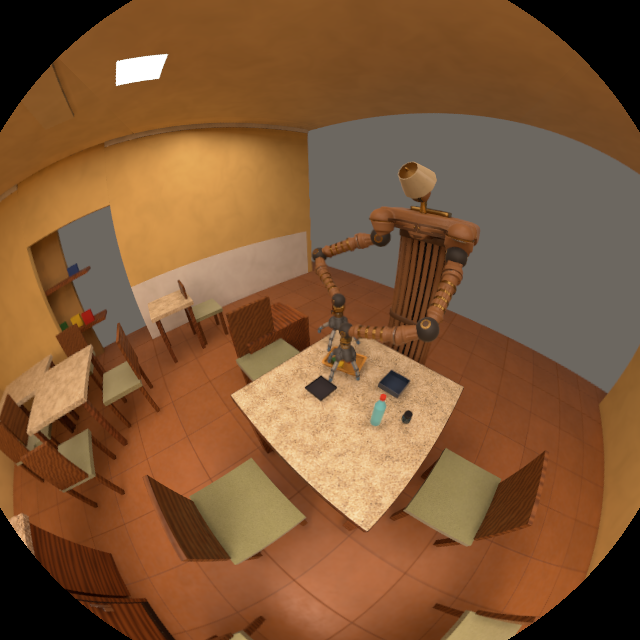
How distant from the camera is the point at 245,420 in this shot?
1.807 m

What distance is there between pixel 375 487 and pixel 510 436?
5.846 feet

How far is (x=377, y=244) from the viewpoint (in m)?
1.260

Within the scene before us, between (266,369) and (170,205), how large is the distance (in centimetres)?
259.4

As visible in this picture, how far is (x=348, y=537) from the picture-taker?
0.971 m

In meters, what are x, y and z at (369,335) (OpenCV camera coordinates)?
(0.232, 0.073, 1.028)

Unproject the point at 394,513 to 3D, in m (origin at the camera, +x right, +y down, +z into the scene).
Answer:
(0.500, 1.298, 1.043)

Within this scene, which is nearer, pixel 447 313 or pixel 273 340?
pixel 273 340

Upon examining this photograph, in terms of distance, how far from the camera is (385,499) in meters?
0.685

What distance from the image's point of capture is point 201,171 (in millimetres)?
2367

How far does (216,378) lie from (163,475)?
121.3 cm

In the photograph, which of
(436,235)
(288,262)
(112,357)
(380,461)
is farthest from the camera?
(288,262)

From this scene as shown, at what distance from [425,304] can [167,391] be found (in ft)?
8.673

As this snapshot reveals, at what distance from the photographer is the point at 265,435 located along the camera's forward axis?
97.1 centimetres

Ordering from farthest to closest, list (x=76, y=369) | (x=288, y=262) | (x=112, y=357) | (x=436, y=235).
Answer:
(x=288, y=262)
(x=112, y=357)
(x=76, y=369)
(x=436, y=235)

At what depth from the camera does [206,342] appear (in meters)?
2.699

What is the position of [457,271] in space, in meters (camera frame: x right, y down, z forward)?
(0.648, -0.229, 0.900)

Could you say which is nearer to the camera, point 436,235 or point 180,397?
point 436,235

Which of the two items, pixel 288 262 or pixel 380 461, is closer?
pixel 380 461

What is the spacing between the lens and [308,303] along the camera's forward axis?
3568mm

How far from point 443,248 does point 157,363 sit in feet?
10.739

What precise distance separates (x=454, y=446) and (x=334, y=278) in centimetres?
361.6

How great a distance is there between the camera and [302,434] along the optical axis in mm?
982
